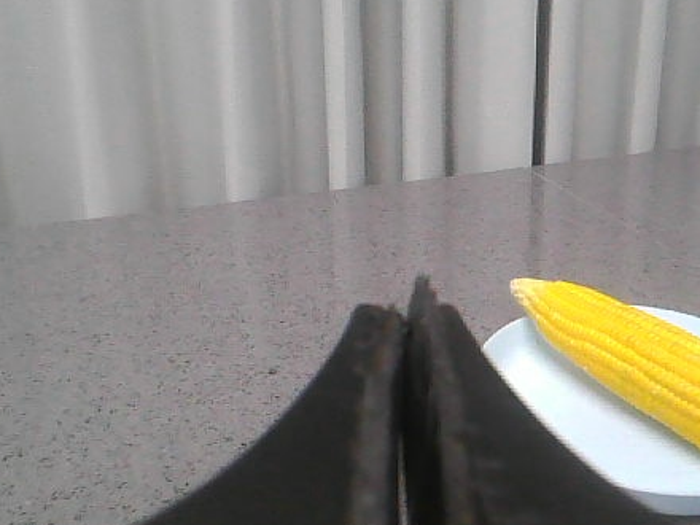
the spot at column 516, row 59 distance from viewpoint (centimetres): 83.8
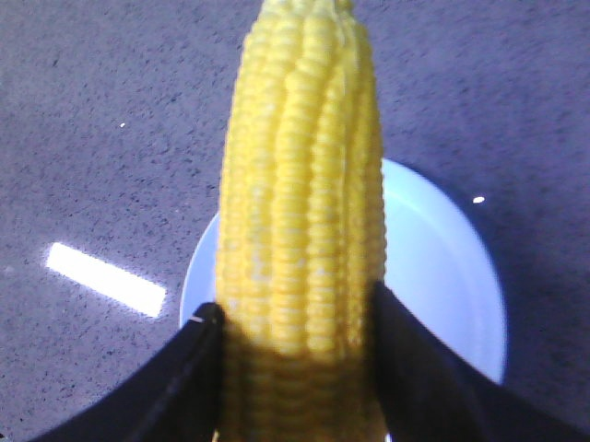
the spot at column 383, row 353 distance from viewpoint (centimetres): 10.5
